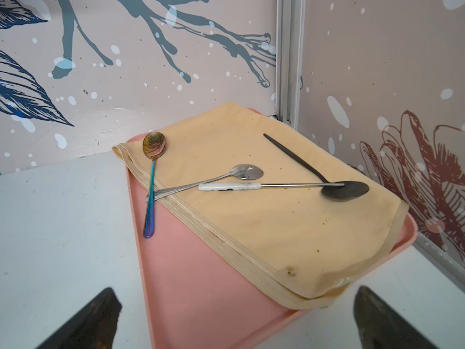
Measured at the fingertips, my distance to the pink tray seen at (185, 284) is 14.2cm.
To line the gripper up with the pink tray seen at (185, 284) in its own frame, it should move 4.5cm left and 10.3cm down.
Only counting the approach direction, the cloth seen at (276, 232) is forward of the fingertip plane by 13.6cm.
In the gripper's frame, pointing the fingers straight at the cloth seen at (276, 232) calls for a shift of 4.7cm right and 8.9cm down.
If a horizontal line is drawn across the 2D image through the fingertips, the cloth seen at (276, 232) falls above it.
